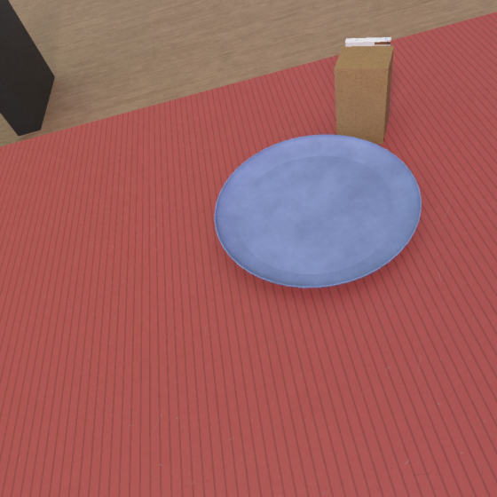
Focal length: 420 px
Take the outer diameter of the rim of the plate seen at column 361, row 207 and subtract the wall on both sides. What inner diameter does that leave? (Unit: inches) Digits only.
9.0
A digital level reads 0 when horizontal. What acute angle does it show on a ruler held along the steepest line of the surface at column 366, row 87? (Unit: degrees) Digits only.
90
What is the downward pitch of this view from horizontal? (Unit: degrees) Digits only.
51
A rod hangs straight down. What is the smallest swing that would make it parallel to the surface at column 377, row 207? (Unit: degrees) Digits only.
90
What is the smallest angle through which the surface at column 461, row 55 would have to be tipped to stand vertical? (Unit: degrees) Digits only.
90
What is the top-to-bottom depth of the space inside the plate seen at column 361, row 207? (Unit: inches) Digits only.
0.6
